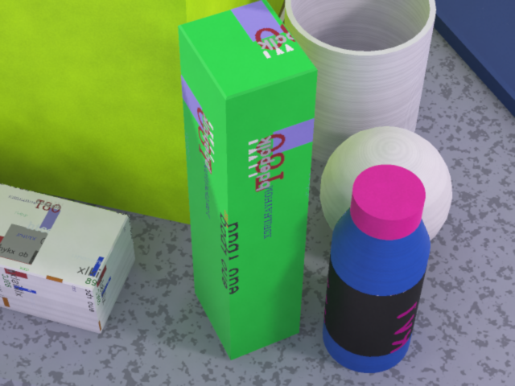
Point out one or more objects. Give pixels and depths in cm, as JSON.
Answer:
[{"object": "bottle", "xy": [376, 270], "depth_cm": 45.1}]

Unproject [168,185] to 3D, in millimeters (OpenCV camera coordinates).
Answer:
(-45, -4, 546)

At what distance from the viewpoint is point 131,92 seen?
19.70 inches

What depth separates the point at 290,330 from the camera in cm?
51.8

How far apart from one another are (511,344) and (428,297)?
46 millimetres

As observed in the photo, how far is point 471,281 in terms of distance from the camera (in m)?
0.546

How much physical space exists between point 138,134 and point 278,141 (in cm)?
13.1

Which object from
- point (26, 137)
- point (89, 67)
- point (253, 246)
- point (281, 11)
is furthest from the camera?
point (281, 11)

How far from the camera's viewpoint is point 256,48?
1.297 feet

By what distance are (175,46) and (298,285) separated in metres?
0.122

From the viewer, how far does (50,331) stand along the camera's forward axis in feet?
1.720

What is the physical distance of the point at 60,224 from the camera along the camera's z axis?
519 mm

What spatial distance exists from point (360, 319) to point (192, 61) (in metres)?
0.148

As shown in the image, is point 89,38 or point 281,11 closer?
point 89,38

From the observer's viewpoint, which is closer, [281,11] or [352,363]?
[352,363]

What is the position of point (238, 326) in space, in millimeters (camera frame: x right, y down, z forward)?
(-9, 61, 494)

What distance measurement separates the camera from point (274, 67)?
1.276 ft

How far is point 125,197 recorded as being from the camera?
0.563 metres
